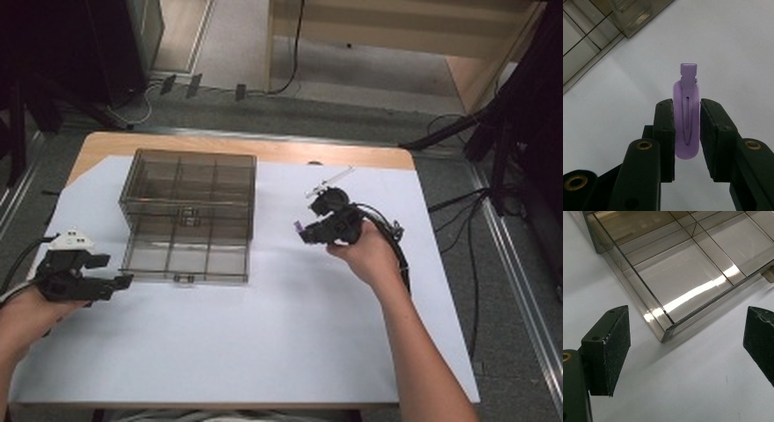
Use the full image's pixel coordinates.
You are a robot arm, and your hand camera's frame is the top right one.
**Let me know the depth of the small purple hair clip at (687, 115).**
Approx. 9.5 centimetres

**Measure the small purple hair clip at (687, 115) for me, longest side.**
Approx. 4.8 centimetres

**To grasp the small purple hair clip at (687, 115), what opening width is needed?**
Approx. 1.3 centimetres

